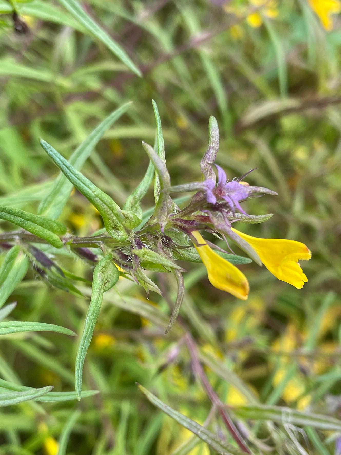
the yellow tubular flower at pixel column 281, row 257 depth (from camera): 3.7 inches
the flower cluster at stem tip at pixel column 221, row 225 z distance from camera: 3.5 inches
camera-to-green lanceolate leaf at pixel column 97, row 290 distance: 3.7 inches
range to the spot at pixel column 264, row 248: 3.8 inches
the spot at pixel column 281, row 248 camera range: 3.7 inches
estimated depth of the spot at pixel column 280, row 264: 3.7 inches
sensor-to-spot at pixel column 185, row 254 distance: 3.9 inches
